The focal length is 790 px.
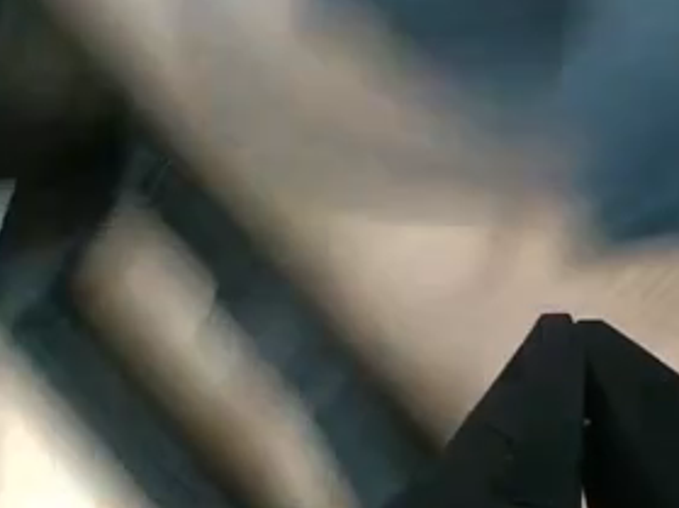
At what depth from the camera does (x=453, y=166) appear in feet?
0.70

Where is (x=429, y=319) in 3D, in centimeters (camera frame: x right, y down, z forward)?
(2.6, 1.8, 22.3)

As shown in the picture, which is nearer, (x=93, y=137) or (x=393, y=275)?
(x=93, y=137)

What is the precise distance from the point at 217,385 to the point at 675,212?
5.24 inches

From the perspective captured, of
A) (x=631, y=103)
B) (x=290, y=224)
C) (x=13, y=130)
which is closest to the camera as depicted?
(x=13, y=130)

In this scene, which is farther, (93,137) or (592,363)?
(93,137)

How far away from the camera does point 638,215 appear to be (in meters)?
0.20

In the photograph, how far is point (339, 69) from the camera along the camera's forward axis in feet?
0.71

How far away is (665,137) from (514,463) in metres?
0.15

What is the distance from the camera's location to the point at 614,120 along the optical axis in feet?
0.65

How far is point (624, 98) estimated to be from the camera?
195 mm

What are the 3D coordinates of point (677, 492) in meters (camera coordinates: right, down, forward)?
(0.026, 0.019, 0.059)

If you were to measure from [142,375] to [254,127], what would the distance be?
7.6 centimetres

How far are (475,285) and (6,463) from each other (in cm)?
16.0

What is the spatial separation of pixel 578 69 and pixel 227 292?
0.11 m

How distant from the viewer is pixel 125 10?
232 mm

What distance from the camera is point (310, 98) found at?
221mm

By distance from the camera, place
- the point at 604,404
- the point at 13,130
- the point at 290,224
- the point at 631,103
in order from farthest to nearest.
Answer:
the point at 290,224 → the point at 631,103 → the point at 13,130 → the point at 604,404

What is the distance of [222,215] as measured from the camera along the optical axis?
0.22 meters

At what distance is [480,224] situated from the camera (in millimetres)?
214

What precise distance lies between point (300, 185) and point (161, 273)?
0.146 ft

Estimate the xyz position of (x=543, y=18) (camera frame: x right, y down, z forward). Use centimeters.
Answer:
(5.3, -6.2, 19.8)

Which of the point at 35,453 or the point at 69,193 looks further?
the point at 35,453
